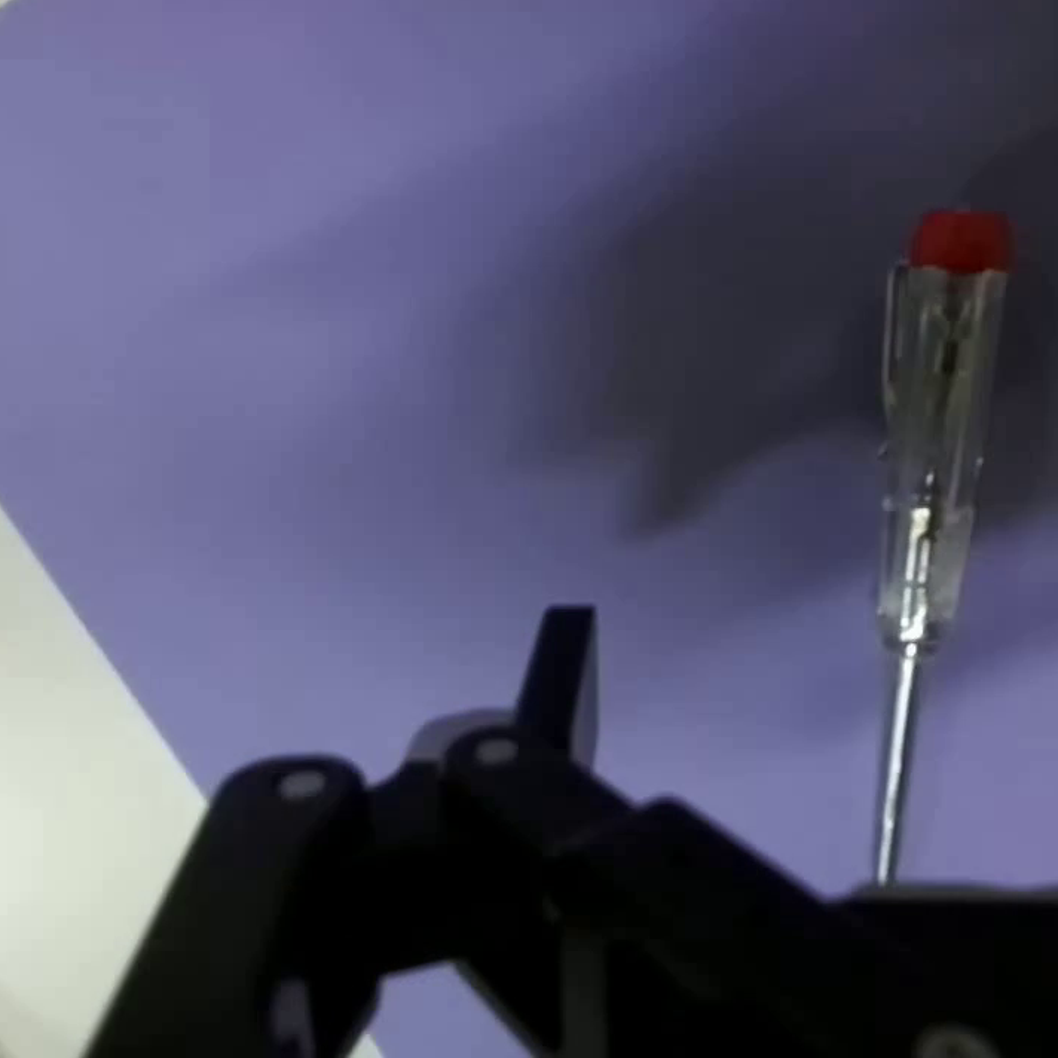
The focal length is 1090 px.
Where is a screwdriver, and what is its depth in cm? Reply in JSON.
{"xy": [935, 404], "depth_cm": 18.1}
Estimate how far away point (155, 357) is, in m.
0.194
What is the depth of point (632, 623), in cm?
20.4
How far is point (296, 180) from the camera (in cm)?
18.5
